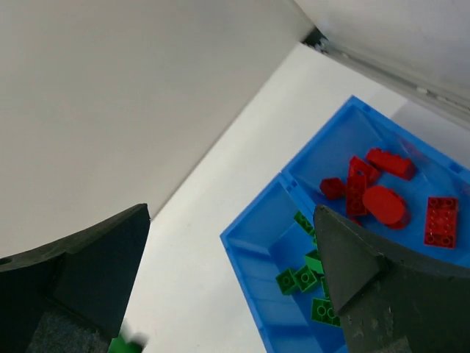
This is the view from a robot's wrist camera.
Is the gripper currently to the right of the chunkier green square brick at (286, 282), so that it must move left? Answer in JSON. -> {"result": false}
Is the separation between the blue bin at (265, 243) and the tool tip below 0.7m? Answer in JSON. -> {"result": true}
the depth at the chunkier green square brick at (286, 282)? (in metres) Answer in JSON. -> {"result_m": 0.467}
